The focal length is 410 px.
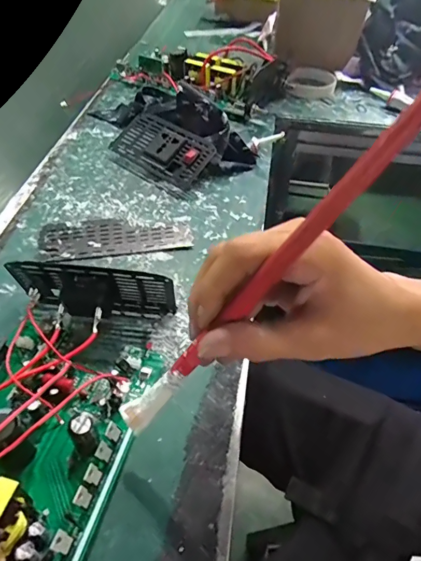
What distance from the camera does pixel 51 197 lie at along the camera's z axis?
1.531 ft

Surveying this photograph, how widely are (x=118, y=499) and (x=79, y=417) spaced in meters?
0.060

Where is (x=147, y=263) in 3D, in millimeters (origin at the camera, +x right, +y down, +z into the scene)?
(-63, -17, 408)

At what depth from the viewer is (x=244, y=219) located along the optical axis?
0.460 metres

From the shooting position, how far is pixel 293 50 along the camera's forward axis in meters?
0.705

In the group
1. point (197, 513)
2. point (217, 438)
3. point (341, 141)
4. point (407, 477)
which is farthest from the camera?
point (341, 141)

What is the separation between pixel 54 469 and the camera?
0.895 ft

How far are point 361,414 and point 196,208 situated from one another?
0.299 meters

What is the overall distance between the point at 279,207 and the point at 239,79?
0.767 ft

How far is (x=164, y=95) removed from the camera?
60.9 cm

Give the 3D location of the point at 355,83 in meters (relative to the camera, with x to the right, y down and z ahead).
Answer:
(0.245, -0.332, 0.685)

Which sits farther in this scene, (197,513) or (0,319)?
(0,319)

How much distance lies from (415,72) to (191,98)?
1.407 ft

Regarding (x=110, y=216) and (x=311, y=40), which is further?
(x=311, y=40)

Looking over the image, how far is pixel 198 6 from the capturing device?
2.953 ft

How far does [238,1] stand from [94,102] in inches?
17.15

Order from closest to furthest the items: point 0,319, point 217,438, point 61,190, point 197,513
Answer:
1. point 197,513
2. point 217,438
3. point 0,319
4. point 61,190

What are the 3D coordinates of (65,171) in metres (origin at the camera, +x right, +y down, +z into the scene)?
(-0.180, -0.135, 0.503)

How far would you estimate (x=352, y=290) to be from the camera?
0.661ft

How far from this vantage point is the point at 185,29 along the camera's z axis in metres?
0.838

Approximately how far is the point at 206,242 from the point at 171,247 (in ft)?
0.125

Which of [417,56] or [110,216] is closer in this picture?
[110,216]

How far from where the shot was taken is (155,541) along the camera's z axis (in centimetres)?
25.5
